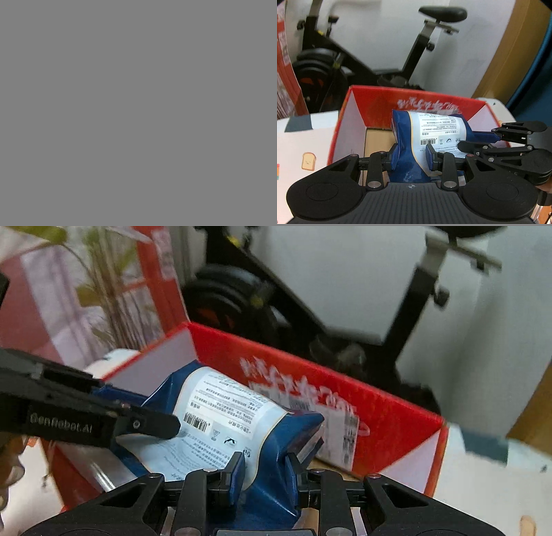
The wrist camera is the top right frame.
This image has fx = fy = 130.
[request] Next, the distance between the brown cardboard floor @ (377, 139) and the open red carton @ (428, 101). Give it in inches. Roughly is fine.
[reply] 6 in
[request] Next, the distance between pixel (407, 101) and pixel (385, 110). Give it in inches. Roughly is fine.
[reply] 2 in
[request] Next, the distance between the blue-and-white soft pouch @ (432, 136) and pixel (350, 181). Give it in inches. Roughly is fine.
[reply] 5 in
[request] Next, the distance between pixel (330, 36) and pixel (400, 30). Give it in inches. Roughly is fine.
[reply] 19 in
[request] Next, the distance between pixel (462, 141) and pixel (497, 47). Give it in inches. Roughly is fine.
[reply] 21 in
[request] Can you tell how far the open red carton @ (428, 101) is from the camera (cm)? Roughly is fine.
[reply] 26 cm
